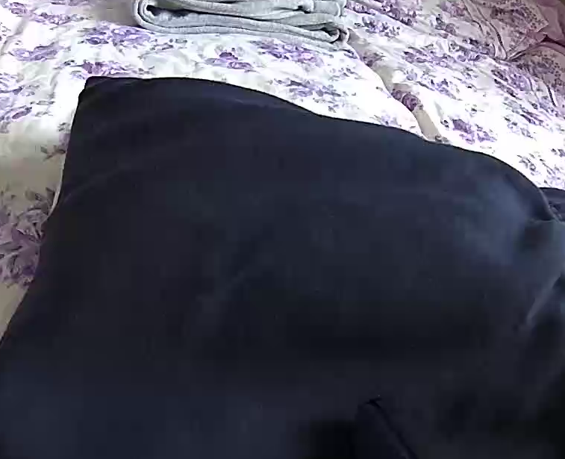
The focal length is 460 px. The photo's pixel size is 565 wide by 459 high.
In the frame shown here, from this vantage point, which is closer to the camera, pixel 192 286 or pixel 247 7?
pixel 192 286

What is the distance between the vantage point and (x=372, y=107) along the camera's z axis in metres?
0.344

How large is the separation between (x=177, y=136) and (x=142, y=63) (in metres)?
0.222

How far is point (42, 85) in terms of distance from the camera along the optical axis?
276mm

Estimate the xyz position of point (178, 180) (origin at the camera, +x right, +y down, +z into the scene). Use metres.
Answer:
(-0.030, -0.014, 0.132)

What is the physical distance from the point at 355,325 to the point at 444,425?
3.7cm

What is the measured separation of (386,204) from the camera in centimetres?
13.7

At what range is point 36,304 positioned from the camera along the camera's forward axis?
0.109 m

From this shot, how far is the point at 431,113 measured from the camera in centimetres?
38.2

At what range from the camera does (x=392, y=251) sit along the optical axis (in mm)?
126

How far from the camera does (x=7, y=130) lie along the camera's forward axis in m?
0.226

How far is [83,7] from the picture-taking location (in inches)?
17.14

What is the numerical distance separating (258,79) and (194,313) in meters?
0.264

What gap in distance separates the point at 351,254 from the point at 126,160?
75 mm

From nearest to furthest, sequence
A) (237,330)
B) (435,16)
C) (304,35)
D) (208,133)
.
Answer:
1. (237,330)
2. (208,133)
3. (304,35)
4. (435,16)

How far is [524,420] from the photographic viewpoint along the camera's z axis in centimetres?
11.0

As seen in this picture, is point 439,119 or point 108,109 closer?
point 108,109

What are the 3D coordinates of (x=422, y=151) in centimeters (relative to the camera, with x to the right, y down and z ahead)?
(5.1, -2.8, 15.7)

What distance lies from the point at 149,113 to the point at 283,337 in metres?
0.091

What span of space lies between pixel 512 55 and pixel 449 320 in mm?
786

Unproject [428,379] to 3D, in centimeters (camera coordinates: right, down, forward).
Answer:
(4.1, 3.8, 11.5)

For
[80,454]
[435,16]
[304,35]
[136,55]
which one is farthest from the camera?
[435,16]

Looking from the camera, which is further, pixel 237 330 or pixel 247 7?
pixel 247 7
